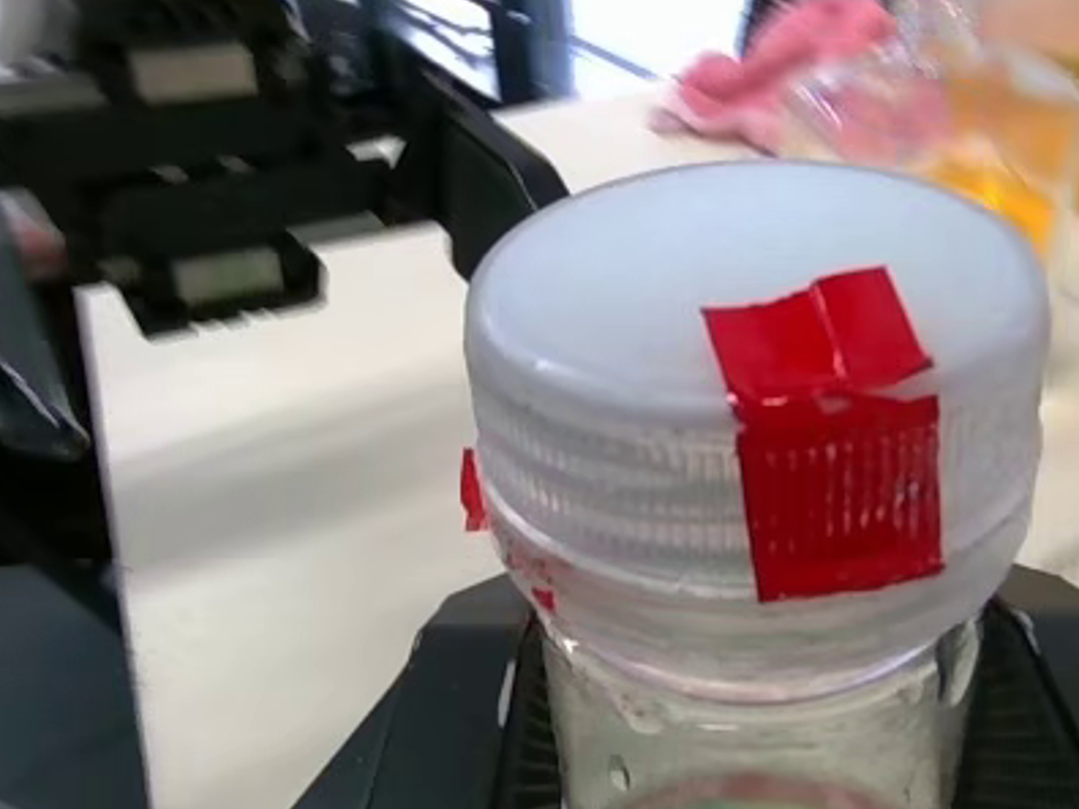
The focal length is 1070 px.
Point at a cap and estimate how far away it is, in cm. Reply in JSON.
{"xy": [758, 407], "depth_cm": 5.7}
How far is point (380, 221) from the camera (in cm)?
20.5
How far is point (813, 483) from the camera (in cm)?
5.9
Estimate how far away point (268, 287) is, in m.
0.199
